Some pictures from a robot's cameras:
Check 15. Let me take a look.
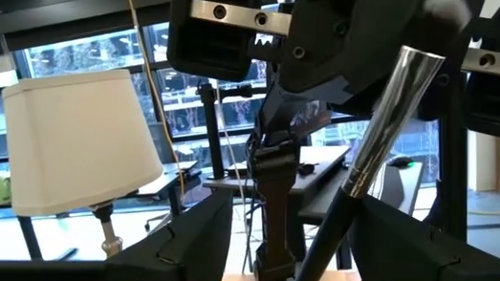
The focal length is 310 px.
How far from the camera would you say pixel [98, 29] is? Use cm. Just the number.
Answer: 327.5
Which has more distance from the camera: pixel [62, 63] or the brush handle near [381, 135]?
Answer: pixel [62, 63]
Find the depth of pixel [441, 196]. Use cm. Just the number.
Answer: 55.5
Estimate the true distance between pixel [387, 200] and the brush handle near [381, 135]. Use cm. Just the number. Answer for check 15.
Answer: 102.6
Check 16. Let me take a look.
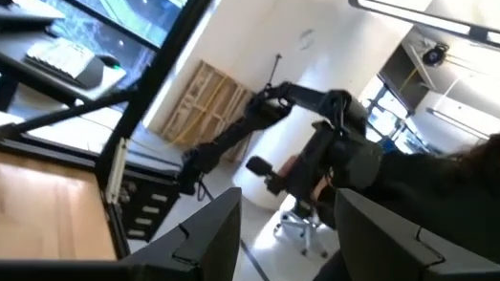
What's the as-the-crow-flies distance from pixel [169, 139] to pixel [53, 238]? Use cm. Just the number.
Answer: 340.3
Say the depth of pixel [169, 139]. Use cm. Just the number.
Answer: 385.6
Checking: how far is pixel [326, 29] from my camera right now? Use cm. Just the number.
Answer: 355.9
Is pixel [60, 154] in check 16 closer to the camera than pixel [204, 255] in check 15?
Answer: nope
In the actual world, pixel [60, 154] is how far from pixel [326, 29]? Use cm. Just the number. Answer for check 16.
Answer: 339.5
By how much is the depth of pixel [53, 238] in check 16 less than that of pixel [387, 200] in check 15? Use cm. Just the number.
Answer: 46.9
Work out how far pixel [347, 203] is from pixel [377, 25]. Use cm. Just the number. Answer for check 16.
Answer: 379.9
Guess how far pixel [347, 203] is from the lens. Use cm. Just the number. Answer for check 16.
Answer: 9.2
